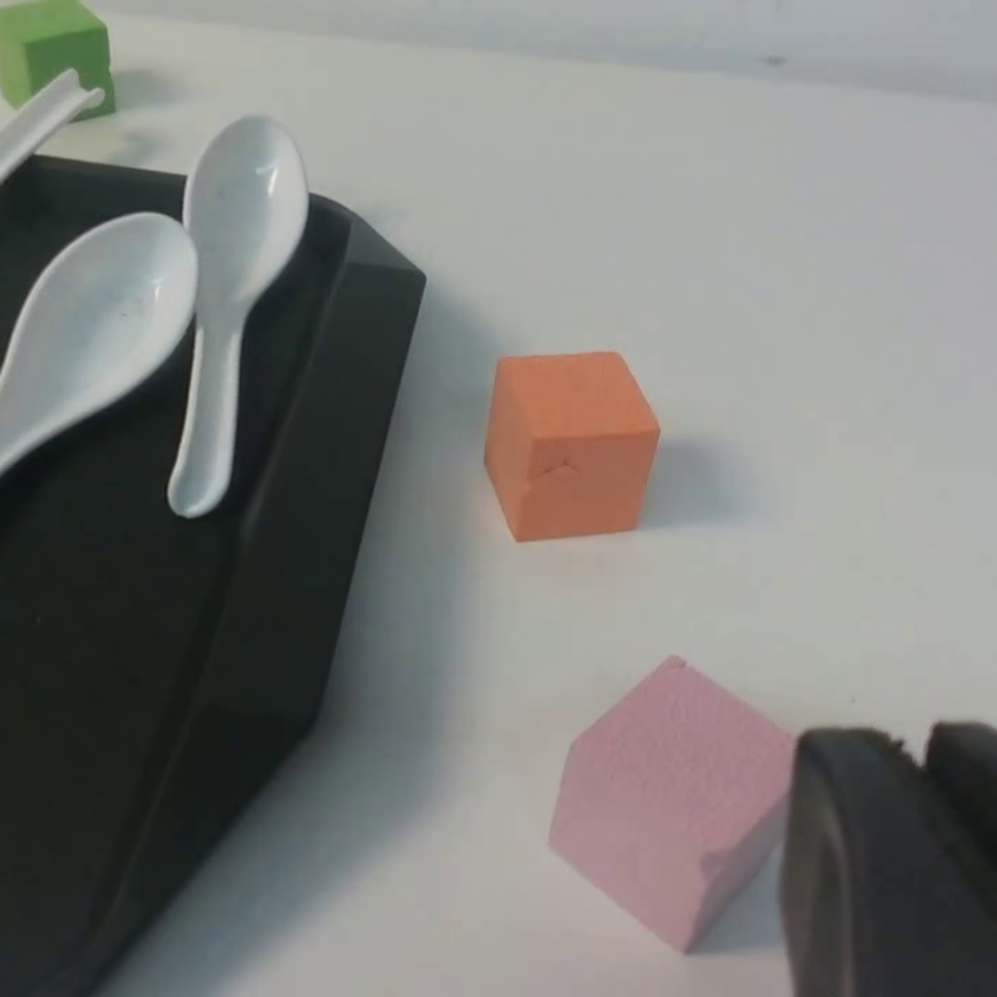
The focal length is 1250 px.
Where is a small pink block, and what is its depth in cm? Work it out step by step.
Position in the image: (677, 770)
Edge pixels: (600, 888), (746, 707)
Span in pixels = sqrt((746 - 600)^2 + (888 - 707)^2) = 233 px
Physical span: about 4.4 cm
Distance from the camera = focal length * physical span / span in pixels = 1250 * 4.4 / 233 = 23.6 cm
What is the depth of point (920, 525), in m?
0.318
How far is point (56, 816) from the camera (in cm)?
23.9
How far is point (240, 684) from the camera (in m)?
0.246
